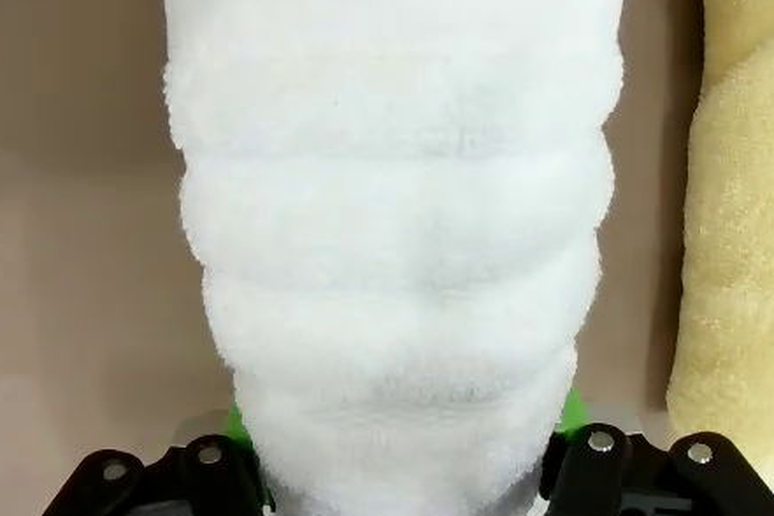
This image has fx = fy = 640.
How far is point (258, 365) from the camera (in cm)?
9.5
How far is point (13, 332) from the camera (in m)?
0.135
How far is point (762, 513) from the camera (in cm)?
7.9
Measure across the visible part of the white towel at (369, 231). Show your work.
True size ≈ 6.9 cm
Edge pixels: (182, 222), (597, 243)
Size in the image = √((597 - 182)² + (243 - 222)²) = 416 px
